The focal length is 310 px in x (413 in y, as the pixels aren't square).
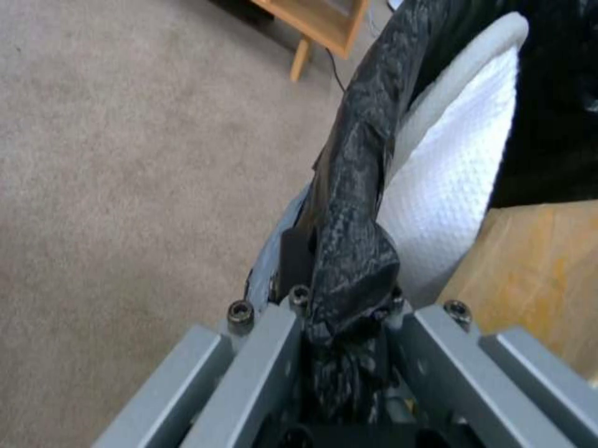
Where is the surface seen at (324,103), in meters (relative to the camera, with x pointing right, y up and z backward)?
(0.088, 0.318, -1.090)

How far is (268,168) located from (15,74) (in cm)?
56.0

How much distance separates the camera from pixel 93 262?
0.51 m

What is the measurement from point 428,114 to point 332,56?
51.53 inches

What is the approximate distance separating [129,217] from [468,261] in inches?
23.55

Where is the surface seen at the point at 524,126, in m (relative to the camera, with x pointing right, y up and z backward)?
(0.118, 0.038, -0.160)

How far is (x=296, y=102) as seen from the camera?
3.356 feet

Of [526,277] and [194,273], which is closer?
[526,277]

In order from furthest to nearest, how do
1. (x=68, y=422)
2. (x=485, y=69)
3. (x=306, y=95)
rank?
(x=306, y=95) → (x=68, y=422) → (x=485, y=69)

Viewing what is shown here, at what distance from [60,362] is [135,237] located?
0.19 m

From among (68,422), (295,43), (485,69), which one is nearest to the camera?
(485,69)

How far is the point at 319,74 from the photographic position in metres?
1.19

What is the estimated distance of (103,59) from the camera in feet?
2.50

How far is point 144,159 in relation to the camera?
2.165 feet

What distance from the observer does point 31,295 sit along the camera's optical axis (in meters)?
0.46

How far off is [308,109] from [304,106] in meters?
0.02

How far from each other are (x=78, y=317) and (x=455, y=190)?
0.54 meters

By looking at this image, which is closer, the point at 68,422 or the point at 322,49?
the point at 68,422

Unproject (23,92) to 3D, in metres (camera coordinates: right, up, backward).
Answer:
(-0.572, 0.201, -0.625)

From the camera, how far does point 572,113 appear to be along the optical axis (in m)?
0.15

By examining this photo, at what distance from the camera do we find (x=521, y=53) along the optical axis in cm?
14.2

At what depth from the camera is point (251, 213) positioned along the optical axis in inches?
27.65

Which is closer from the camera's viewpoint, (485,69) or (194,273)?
(485,69)
